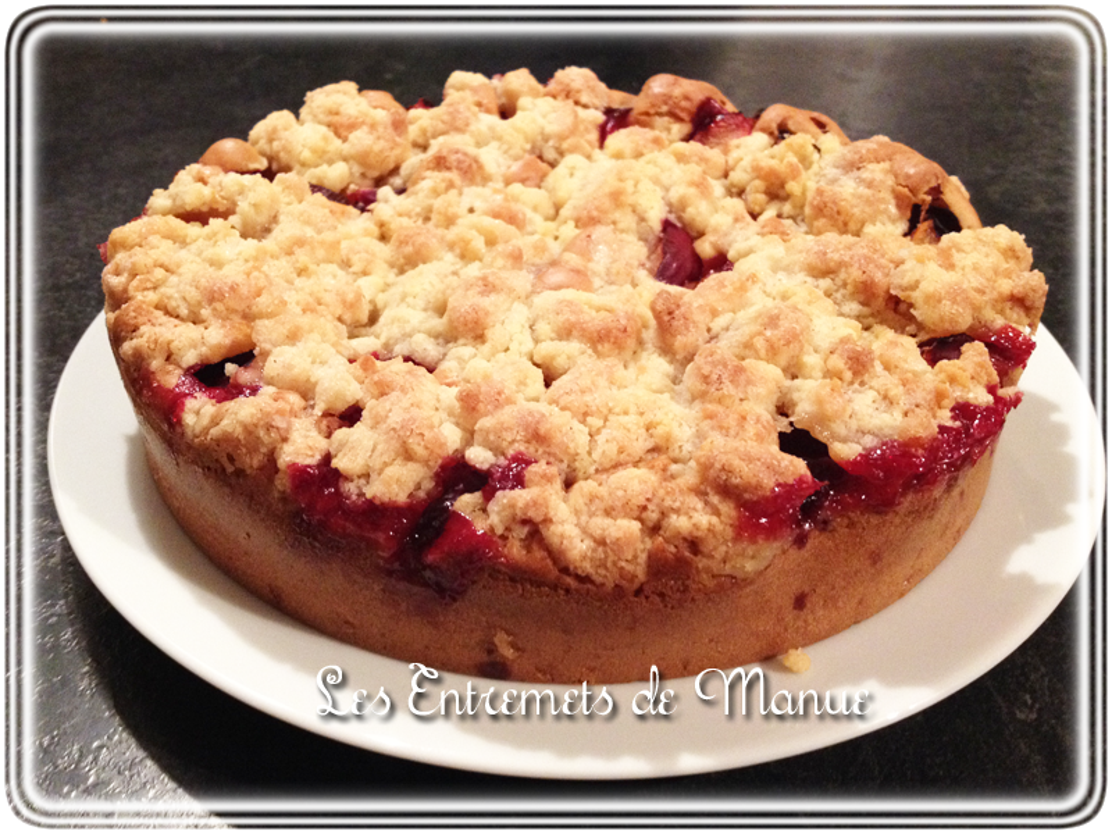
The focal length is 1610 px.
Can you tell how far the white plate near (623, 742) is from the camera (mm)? 409
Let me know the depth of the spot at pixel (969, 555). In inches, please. 18.4
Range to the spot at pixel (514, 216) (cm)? 50.6
